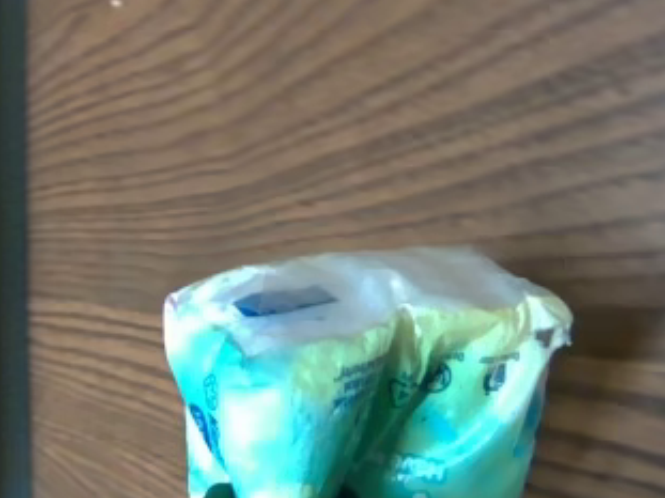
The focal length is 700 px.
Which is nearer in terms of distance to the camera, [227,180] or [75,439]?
[227,180]

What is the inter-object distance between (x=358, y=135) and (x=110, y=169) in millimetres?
131

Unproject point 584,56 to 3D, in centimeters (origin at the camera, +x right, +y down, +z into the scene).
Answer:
(4.7, -3.6, 13.7)

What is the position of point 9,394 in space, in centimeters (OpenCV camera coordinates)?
(-15.3, 6.9, 31.6)

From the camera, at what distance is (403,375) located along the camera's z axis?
0.090m

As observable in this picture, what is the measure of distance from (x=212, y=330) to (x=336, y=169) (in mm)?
103

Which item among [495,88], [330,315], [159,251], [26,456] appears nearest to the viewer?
[330,315]

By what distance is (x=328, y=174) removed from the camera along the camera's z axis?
18.4 cm

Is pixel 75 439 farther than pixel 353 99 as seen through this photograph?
Yes

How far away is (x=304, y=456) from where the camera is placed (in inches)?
2.96

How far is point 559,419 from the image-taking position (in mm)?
138

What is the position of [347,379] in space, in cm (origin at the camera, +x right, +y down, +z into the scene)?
(0.2, 1.5, 7.9)

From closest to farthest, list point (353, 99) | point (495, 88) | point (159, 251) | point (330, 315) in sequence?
point (330, 315) → point (495, 88) → point (353, 99) → point (159, 251)

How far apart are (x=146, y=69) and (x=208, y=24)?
0.039m

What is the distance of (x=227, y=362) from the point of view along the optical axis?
7.9 cm

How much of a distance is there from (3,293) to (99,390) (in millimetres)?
85

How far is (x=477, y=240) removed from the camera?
0.499 feet

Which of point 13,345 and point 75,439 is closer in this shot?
point 75,439

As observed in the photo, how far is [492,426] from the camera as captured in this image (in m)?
0.092

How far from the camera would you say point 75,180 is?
289 mm

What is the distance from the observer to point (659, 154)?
0.127 metres

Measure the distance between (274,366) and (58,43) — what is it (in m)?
0.277

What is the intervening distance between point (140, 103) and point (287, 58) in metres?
0.081
